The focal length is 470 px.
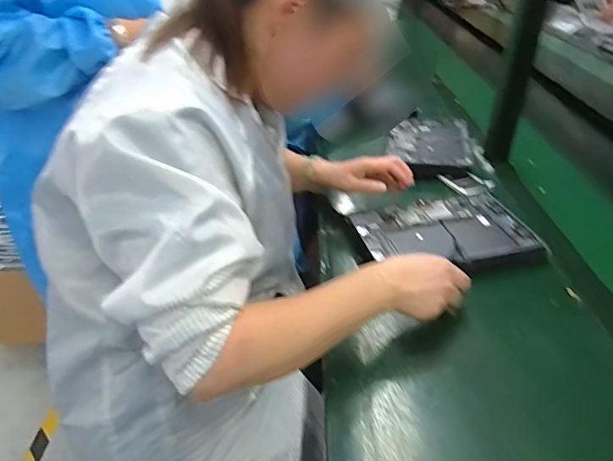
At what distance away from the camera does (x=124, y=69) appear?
50.6 cm

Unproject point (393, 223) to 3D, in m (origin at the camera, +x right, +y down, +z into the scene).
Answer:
(0.139, -0.012, 0.758)

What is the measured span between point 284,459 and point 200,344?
0.289 meters

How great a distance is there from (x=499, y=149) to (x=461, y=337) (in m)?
0.431

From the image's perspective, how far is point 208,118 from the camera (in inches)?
18.02

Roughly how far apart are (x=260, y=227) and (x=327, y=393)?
206 mm

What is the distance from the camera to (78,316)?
1.824ft

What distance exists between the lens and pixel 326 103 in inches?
47.30

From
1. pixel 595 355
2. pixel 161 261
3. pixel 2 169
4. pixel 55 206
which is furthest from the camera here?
pixel 2 169

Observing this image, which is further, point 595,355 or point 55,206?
point 595,355

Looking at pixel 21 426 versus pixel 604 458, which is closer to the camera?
pixel 604 458

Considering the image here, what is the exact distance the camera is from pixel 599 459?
23.68 inches

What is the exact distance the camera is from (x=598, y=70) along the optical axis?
1758 mm

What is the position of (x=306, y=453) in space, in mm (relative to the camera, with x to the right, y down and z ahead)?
(-1, 305, 648)

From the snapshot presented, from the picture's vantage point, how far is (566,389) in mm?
658

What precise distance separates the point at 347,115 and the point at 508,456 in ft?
3.878

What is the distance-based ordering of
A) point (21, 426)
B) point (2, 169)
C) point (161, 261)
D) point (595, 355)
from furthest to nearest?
point (21, 426) > point (2, 169) > point (595, 355) > point (161, 261)

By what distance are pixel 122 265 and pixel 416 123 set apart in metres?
0.832

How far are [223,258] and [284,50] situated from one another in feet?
0.889

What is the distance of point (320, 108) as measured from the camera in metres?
1.194

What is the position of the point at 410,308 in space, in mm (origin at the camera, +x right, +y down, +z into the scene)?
(118, 89, 541)

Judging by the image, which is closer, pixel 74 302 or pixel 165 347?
pixel 165 347

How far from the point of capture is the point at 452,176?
91.0cm
